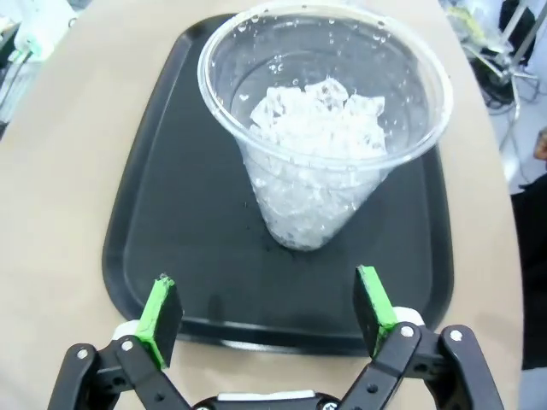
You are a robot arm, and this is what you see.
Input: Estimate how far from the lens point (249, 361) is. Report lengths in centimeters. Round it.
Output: Approx. 20 centimeters
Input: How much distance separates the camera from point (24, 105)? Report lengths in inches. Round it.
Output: Approx. 12 inches
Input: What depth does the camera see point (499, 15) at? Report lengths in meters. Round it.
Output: Approx. 1.57 meters
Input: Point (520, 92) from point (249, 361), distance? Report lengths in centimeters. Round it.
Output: Approx. 219 centimeters
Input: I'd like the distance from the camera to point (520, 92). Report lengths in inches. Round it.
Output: Approx. 56 inches
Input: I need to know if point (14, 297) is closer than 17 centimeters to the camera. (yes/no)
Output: No
